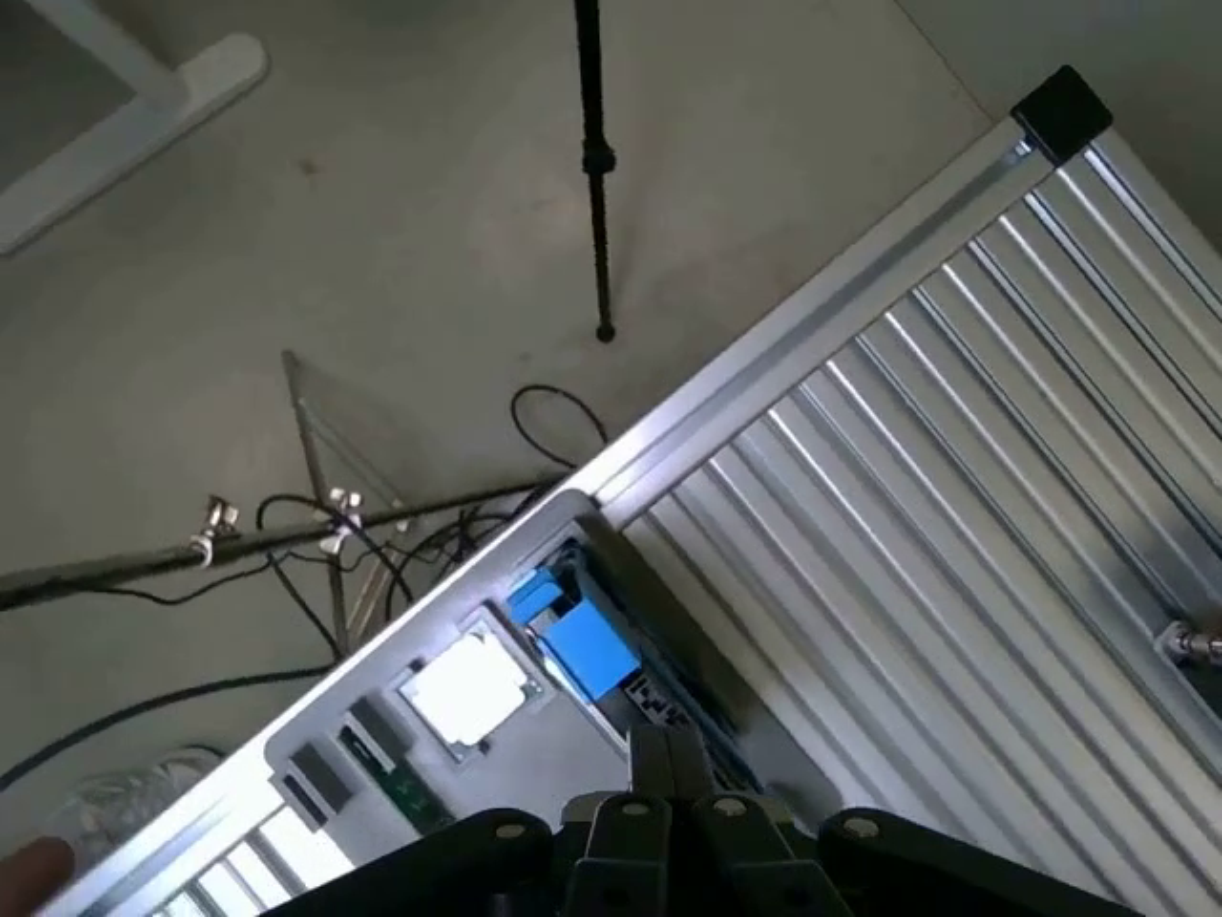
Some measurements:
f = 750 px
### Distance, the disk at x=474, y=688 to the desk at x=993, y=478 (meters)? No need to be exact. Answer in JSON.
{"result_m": 0.28}

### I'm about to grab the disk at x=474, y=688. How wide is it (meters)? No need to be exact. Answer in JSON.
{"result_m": 0.05}

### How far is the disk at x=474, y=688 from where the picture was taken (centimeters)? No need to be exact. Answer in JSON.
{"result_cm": 36}

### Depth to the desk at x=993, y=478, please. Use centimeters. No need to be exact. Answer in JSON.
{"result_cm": 39}

